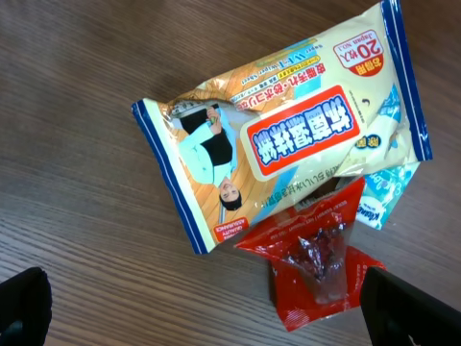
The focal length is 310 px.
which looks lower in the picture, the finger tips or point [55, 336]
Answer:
Point [55, 336]
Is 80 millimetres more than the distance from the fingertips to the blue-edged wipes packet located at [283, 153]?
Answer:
No
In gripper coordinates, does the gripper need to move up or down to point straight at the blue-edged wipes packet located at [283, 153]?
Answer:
Down
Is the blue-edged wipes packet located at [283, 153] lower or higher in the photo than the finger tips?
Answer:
Higher
